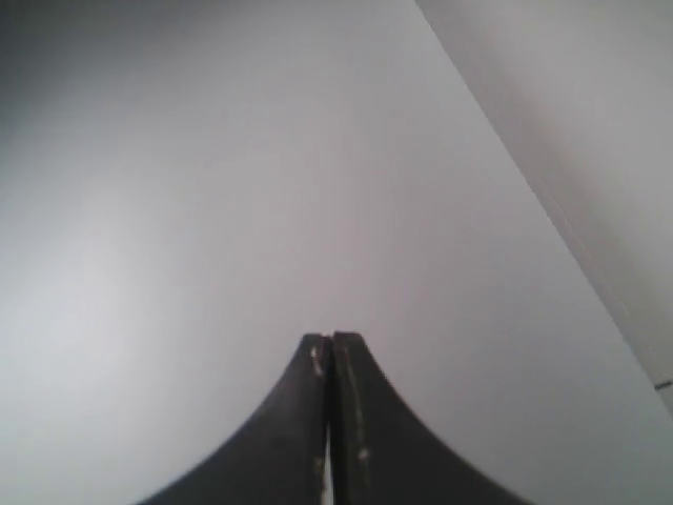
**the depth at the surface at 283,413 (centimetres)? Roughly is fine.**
Estimated at 8 centimetres.

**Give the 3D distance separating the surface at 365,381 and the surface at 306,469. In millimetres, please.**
I get 28 millimetres.

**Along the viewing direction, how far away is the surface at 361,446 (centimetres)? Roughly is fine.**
Roughly 7 centimetres.

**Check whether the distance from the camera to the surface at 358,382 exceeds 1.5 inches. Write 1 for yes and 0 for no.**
1

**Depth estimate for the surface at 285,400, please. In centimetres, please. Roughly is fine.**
Its depth is about 9 centimetres.

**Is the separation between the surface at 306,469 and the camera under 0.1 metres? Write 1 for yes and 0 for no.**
1

